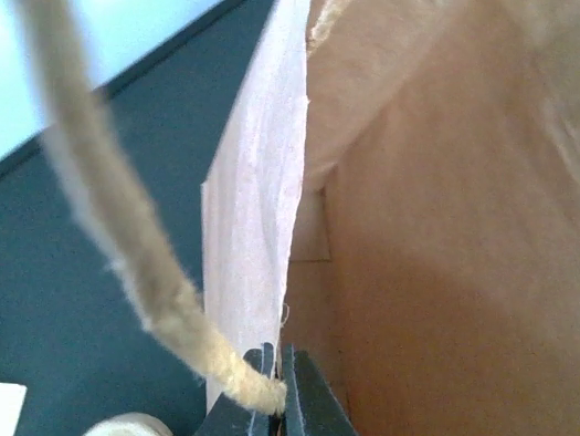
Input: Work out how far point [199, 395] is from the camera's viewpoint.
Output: Point [199, 395] sits 37.4 centimetres from the camera.
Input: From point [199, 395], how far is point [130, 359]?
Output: Point [199, 395] and point [130, 359] sit about 7.2 centimetres from each other.
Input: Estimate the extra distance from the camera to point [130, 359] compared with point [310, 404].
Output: Depth-wise, point [130, 359] exceeds point [310, 404] by 32.1 centimetres.
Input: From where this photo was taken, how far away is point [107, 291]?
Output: Point [107, 291] sits 41.0 centimetres from the camera.
